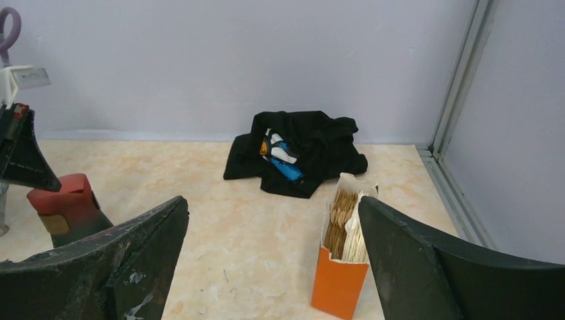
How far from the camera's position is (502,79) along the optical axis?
1.658 feet

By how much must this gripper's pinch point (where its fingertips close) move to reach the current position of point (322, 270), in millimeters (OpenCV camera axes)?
(50, 104, 182)

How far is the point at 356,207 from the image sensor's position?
36.6 centimetres

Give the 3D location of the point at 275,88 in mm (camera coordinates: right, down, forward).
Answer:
(-17, -175, 683)

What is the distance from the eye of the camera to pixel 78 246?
0.274ft

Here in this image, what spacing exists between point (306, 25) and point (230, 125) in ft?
1.004

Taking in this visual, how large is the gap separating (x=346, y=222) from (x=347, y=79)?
0.402m

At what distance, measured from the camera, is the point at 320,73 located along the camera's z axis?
0.654 metres

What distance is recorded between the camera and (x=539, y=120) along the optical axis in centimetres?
42.3

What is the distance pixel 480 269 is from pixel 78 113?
0.937 meters

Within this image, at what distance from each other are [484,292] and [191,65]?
706 mm

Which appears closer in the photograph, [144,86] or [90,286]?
[90,286]

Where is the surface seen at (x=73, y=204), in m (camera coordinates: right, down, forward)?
(-0.289, 0.058, 0.394)

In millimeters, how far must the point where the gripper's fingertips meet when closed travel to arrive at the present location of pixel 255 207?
405

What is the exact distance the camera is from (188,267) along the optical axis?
17.61 inches

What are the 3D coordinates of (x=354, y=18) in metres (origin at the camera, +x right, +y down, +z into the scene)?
(0.146, -0.294, 0.586)

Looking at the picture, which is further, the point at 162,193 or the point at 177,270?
the point at 162,193

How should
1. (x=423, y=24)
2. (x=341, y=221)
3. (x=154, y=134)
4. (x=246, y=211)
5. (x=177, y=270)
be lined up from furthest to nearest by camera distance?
(x=154, y=134) → (x=423, y=24) → (x=246, y=211) → (x=177, y=270) → (x=341, y=221)

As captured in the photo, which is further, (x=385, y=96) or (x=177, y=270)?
(x=385, y=96)

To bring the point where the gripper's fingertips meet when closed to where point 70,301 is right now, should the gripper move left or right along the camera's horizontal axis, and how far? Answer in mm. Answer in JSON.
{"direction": "left", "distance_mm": 44}

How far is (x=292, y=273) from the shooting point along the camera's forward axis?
0.432 meters

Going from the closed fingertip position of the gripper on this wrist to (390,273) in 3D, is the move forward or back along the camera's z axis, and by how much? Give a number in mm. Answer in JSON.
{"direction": "back", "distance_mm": 39}

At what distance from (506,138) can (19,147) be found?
745mm

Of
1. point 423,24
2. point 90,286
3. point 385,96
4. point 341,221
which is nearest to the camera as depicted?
point 90,286

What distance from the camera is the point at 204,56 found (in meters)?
0.655

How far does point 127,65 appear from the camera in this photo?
0.681 m
